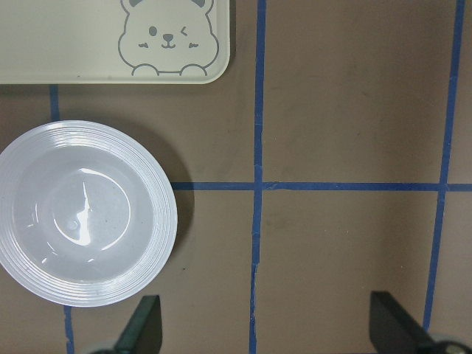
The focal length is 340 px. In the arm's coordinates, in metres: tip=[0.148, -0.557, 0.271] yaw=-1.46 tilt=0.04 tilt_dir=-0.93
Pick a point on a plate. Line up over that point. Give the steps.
Plate: pixel (81, 213)
Going straight down, the gripper lands at: (240, 203)
Offset right in the picture ≈ -0.196 m
Offset up in the picture ≈ -0.005 m
Picture right, in the arm's axes = (cos(yaw), sin(yaw)) = (cos(-1.46), sin(-1.46)) = (0.111, -0.994)
Picture up, in the arm's axes = (-sin(yaw), cos(yaw)) = (0.994, 0.111)
Move = offset right × picture right + offset up × picture up = -0.196 × (0.111, -0.994) + (-0.005) × (0.994, 0.111) = (-0.027, 0.194) m
Target = tip + move = (0.148, -0.557) + (-0.027, 0.194) = (0.121, -0.363) m
Distance to move = √((-0.027)² + 0.194²) = 0.196 m
Lined up already (within 0.02 m)? 0.196 ≥ 0.02, so no
